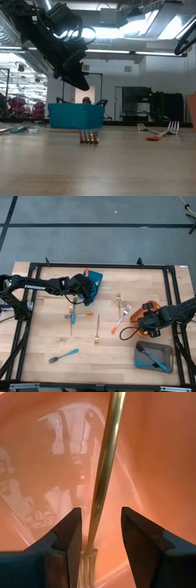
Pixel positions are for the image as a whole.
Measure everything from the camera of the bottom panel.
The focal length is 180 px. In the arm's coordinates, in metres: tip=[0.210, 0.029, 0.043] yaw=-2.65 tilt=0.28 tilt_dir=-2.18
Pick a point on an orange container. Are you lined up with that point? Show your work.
Orange container: pixel (8, 457)
Where the gripper would land: (79, 495)
Offset right in the picture ≈ -0.058 m
Offset up in the picture ≈ 0.036 m
Picture right, in the arm's axes = (cos(yaw), sin(yaw)) = (cos(-2.65), sin(-2.65)) = (-0.882, -0.472)
Picture up, in the arm's axes = (-sin(yaw), cos(yaw)) = (0.472, -0.882)
Move = offset right * picture right + offset up * picture up = -0.058 * (-0.882, -0.472) + 0.036 * (0.472, -0.882) = (0.068, -0.004) m
Target = tip + move = (0.210, 0.029) + (0.068, -0.004) = (0.278, 0.025) m
Distance to move = sqrt(0.068^2 + (-0.004)^2) = 0.068 m
Lined up (within 0.02 m)? 0.068 >= 0.02, so no
